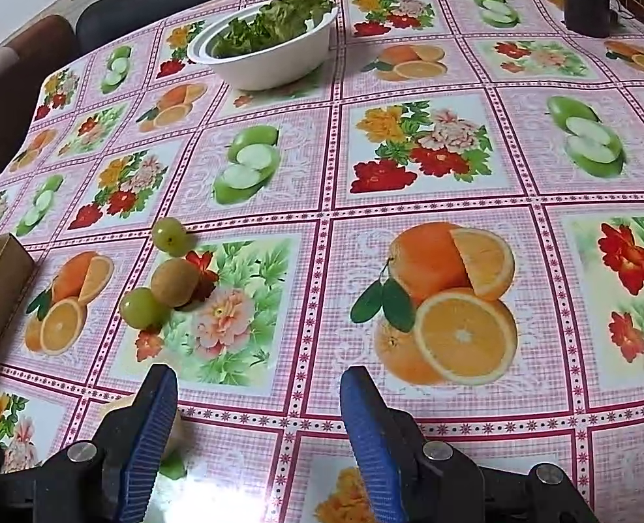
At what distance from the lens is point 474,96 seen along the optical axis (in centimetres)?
27.2

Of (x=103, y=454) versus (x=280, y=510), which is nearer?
(x=103, y=454)

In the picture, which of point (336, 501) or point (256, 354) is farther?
point (256, 354)

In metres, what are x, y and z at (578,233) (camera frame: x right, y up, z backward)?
(0.139, 0.016, -0.183)

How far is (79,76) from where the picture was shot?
0.474 m

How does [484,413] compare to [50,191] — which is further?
[50,191]

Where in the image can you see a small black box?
[586, 5]

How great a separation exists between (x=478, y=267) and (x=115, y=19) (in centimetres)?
167.9

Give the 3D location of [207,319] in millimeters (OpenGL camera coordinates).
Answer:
(-60, -31, -206)

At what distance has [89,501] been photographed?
0.058m

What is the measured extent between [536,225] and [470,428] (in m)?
0.112

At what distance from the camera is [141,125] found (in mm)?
379

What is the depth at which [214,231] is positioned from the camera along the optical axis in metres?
0.247

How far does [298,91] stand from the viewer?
0.332m

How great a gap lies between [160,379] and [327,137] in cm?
22.2

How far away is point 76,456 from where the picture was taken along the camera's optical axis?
66mm

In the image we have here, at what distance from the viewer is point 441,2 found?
14.93 inches

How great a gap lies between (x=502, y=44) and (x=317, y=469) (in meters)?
0.390
